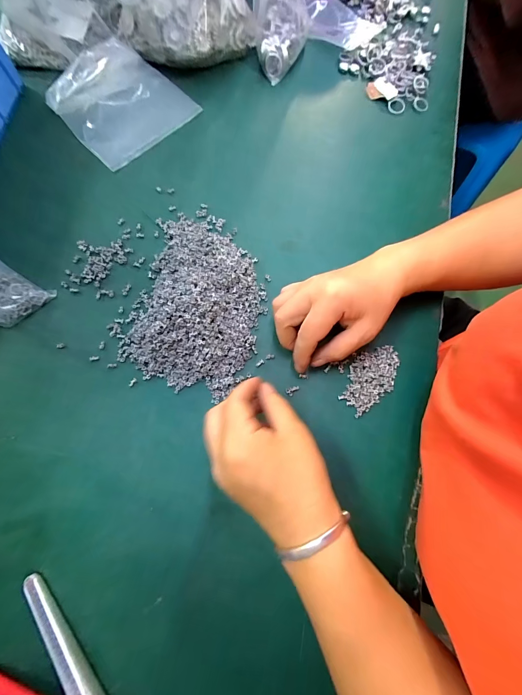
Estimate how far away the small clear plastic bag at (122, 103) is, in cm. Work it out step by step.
Edges: (73, 61), (159, 142)
Physical size ~ 15.3 cm
Size in the image = sqrt((159 - 73)**2 + (142 - 61)**2) = 118 px
Focal length ~ 290 px
Distance from the camera = focal length * physical size / size in the image = 290 * 15.3 / 118 = 37.6 cm
